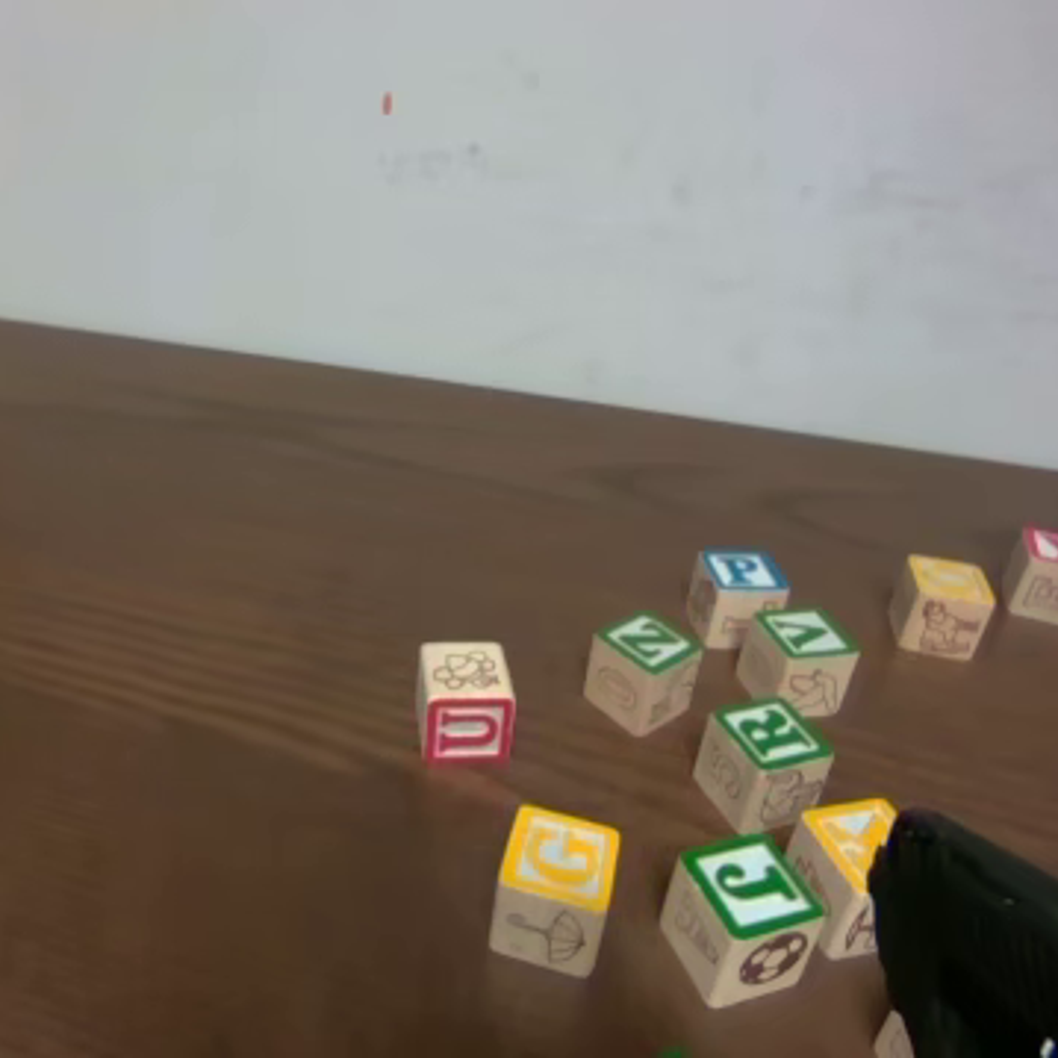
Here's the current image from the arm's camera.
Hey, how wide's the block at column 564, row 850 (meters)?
0.030

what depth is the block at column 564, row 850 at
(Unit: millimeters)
268

